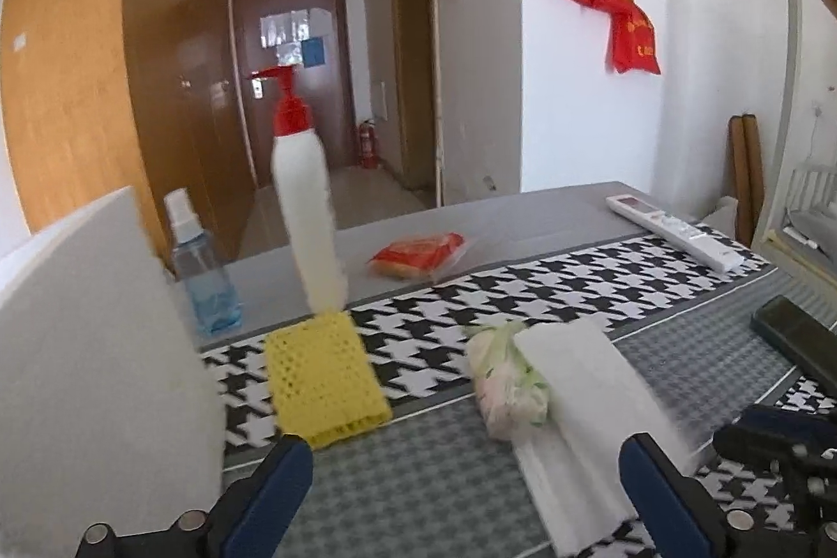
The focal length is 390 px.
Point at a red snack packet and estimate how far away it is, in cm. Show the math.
Pixel: (421, 256)
Opposite edges: (371, 266), (458, 252)
Span in pixels = √((458 - 371)² + (266 - 252)²) = 88 px
True span ≈ 8.1 cm
Depth = focal length × true span / span in pixels = 390 × 8.1 / 88 = 35.9 cm
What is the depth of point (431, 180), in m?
2.75
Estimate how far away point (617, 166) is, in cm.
147.1
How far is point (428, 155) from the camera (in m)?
2.63
